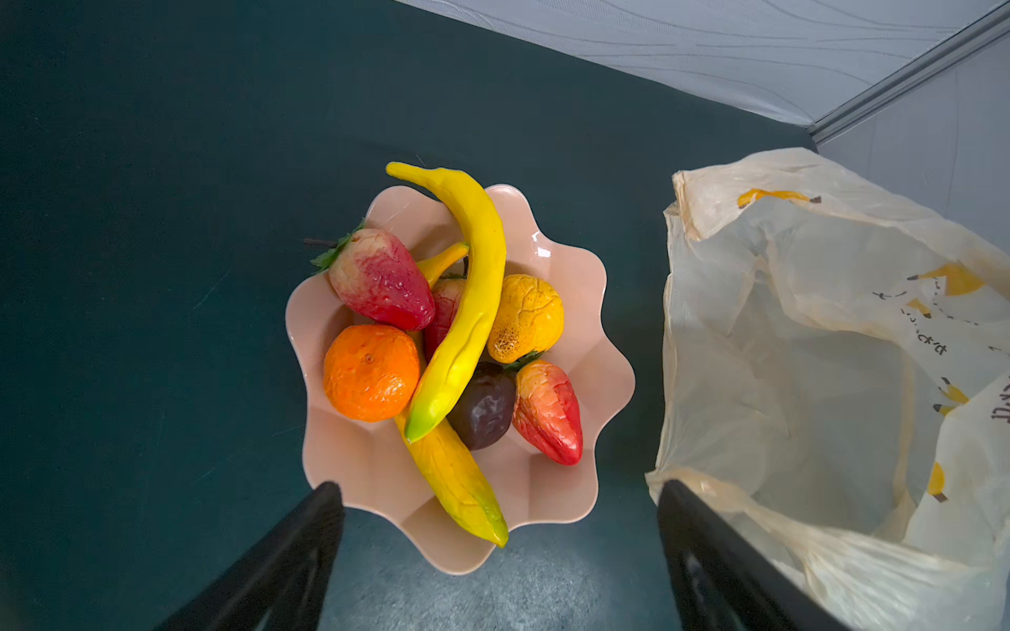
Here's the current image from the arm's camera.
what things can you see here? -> fake-looking fruit, a wavy-edged pink bowl, a whitish plastic bag, a dark table, gripper fingers
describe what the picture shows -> a top-down view of a pink scalloped bowl full of fake-looking fruit on a dark surface, with an open printed plastic bag to its right and two dark gripper fingers at the bottom.
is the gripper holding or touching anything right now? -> no, the gripper is open and isn't holding anything.
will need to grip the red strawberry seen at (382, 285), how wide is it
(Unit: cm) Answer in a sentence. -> In reality, the red strawberry seen at (382, 285) is 4.7 centimeters wide.
